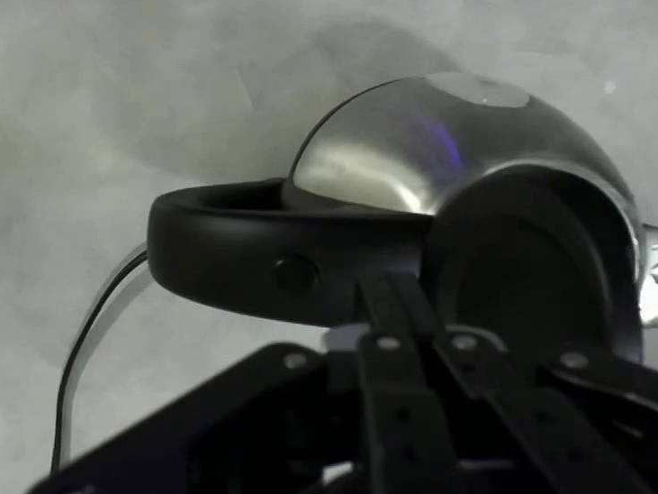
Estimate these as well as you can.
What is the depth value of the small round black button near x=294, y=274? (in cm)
21.8 centimeters
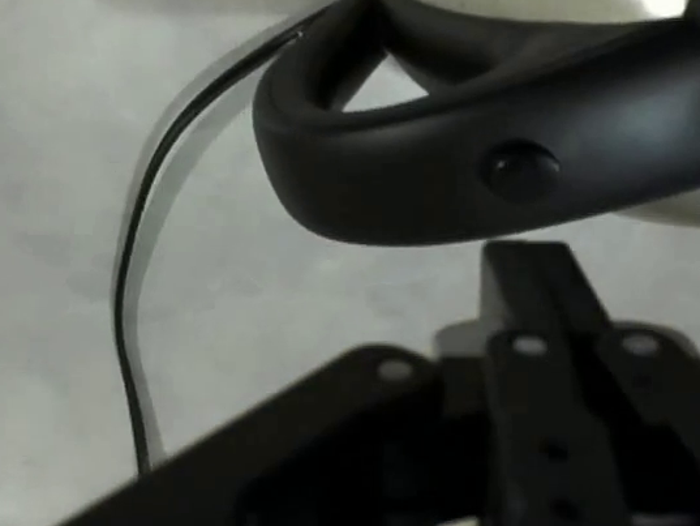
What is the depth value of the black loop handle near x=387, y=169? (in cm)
22.2 centimeters
